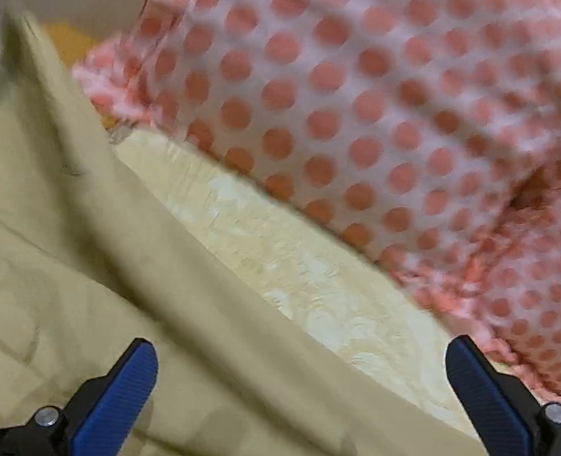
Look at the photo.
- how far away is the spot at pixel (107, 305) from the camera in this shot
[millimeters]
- Depth: 151 millimeters.
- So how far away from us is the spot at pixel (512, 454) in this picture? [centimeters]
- About 5.5 centimeters from the camera.
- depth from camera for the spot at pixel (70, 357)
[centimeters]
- 12.8 centimeters or so.
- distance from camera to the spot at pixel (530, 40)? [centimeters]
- 25.3 centimeters from the camera.
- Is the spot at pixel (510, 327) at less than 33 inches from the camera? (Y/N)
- Y
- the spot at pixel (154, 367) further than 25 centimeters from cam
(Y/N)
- N
